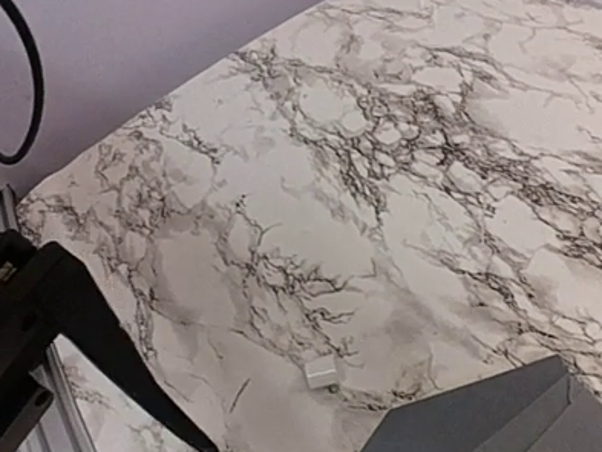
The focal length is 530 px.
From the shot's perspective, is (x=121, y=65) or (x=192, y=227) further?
(x=121, y=65)

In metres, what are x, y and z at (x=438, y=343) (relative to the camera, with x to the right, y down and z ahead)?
(0.093, 0.080, 0.343)

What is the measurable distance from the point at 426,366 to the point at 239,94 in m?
0.40

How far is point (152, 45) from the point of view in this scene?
0.67 metres

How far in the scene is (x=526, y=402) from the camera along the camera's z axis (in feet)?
0.97

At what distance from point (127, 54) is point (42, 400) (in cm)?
56.4

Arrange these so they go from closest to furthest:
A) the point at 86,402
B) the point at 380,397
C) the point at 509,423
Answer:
1. the point at 509,423
2. the point at 380,397
3. the point at 86,402

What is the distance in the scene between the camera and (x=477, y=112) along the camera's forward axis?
47.4 centimetres

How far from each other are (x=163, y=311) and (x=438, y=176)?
25.9 cm

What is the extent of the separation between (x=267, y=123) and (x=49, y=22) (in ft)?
1.02

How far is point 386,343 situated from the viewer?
0.36 m

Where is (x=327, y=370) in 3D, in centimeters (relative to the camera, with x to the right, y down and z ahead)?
(1.7, 9.7, 34.7)

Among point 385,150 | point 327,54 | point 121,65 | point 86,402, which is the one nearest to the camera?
point 86,402

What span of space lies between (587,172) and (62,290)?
401 mm

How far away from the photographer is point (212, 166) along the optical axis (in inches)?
20.90

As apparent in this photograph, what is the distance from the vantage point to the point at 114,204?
1.776 ft

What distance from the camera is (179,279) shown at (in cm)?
44.7

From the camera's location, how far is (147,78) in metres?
0.69

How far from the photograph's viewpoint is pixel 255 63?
2.098 ft

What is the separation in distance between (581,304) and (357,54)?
0.39 metres

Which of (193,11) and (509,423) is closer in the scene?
(509,423)

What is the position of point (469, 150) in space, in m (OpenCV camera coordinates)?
(0.148, -0.067, 0.447)
